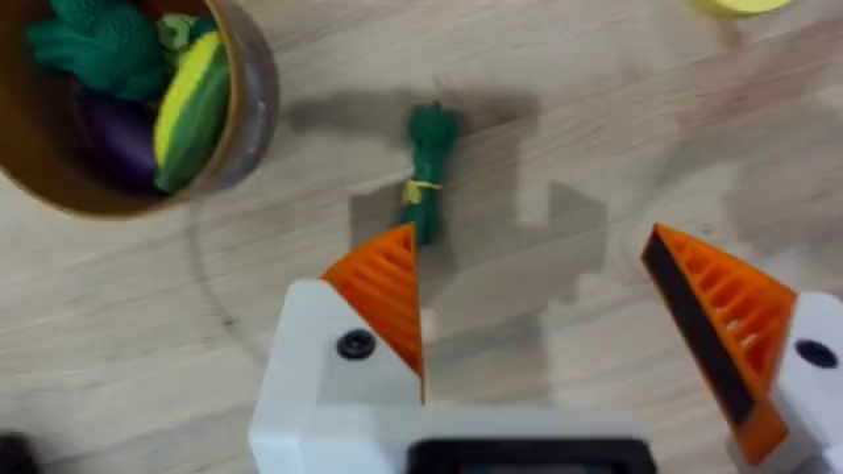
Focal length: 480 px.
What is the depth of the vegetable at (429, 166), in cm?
33.3
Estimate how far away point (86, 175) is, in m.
0.29
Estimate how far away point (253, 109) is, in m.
0.28
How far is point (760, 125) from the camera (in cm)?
34.7
